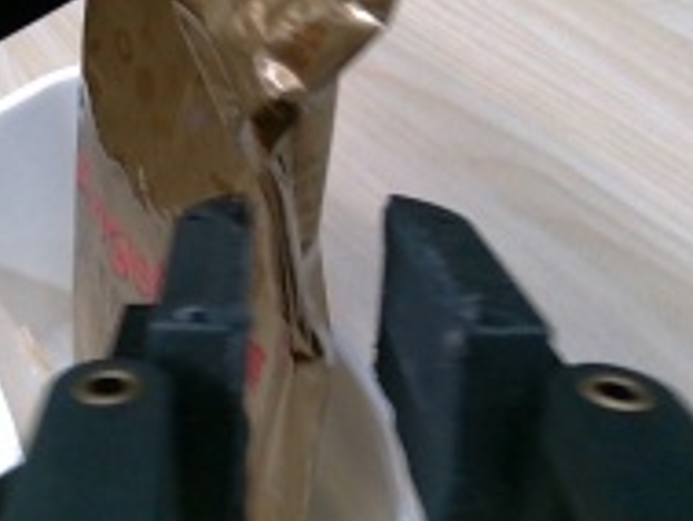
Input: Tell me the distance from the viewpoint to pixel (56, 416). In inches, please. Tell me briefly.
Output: Pixel (56, 416) is at a depth of 2.5 in.
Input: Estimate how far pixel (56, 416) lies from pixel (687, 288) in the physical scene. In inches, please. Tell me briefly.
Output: The 3D distance between pixel (687, 288) and pixel (56, 416) comes to 8.6 in.
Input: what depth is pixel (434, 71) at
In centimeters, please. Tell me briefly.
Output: The depth of pixel (434, 71) is 30.8 cm.
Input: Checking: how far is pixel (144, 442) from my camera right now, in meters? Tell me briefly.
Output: Pixel (144, 442) is at a depth of 0.062 m.
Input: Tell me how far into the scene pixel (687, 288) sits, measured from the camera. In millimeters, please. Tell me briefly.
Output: Pixel (687, 288) has a depth from the camera of 245 mm.
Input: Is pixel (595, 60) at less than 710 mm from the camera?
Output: Yep.
